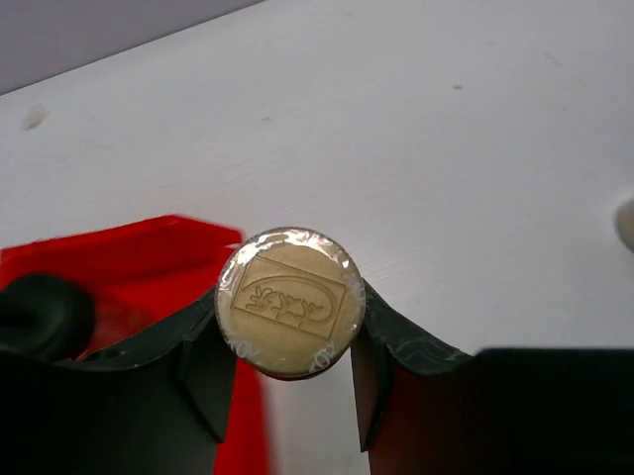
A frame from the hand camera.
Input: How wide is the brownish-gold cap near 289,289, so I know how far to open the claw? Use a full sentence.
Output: The true width of the brownish-gold cap near 289,289 is 34 millimeters.
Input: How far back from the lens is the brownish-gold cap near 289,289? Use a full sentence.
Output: From where the picture was taken, the brownish-gold cap near 289,289 is about 90 millimeters away.
